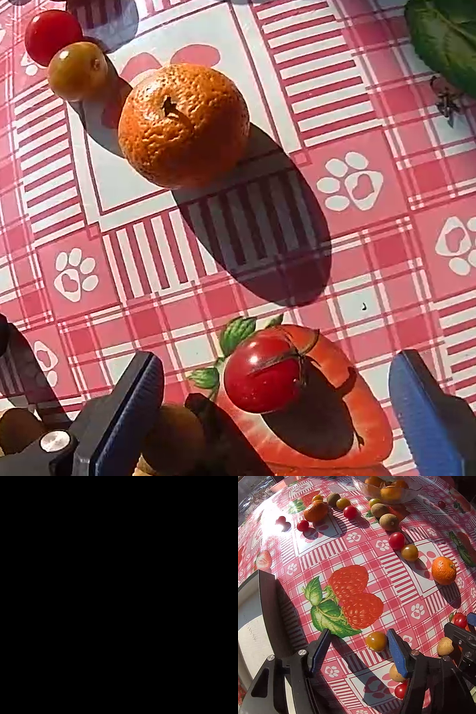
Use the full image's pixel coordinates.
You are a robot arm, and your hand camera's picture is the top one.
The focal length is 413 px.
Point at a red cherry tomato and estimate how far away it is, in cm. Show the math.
Position in the image: (265, 371)
Edges: (242, 343), (286, 406)
Size in pixels = √((286 − 242)² + (406 − 343)²) = 77 px
Physical size ≈ 2.2 cm
Depth = focal length × physical size / size in pixels = 413 × 2.2 / 77 = 11.8 cm
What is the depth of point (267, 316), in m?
0.124
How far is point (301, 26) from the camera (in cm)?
12.2
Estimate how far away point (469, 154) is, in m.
0.116
